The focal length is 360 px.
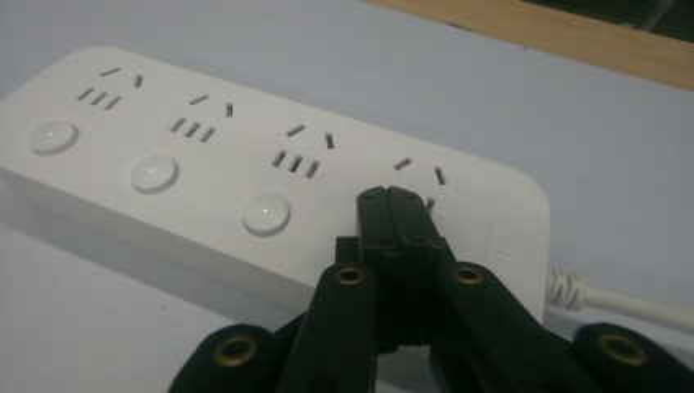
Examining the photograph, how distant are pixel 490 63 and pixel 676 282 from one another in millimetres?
143

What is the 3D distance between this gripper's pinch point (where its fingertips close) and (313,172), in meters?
0.029

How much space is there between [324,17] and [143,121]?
0.148 metres

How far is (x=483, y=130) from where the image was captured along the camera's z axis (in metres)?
0.183

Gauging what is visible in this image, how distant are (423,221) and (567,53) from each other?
0.249m

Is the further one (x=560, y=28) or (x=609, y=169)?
(x=560, y=28)

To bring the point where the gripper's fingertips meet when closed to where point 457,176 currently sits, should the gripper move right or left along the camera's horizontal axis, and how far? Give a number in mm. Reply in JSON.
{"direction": "right", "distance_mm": 30}

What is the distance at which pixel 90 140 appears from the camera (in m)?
0.126

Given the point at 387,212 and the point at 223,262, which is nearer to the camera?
the point at 387,212

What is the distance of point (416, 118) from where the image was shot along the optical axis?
185 mm

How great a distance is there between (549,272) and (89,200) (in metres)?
0.151

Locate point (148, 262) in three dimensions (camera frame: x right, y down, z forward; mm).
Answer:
(-75, 25, 134)

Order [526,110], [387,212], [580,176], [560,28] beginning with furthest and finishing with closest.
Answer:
[560,28] → [526,110] → [580,176] → [387,212]

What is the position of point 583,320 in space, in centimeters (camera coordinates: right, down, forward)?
(8.7, 4.6, 13.0)

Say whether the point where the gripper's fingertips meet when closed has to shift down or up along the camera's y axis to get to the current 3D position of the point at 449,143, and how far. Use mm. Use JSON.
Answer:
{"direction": "up", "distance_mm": 33}

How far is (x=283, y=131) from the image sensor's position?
13.2cm

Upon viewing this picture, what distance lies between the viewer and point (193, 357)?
0.178 ft

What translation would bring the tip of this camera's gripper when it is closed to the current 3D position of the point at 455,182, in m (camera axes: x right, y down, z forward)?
(0.029, -0.011, 0.011)

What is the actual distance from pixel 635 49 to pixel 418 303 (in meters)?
0.303

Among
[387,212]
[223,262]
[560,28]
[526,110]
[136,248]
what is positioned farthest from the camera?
[560,28]

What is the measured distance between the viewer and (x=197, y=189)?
0.384ft

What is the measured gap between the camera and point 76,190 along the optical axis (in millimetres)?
114

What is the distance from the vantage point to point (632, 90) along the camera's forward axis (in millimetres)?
206

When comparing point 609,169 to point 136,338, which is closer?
point 136,338

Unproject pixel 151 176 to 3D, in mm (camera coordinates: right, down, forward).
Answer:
(-64, -7, 116)

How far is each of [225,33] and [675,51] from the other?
321mm

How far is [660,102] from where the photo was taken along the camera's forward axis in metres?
0.202
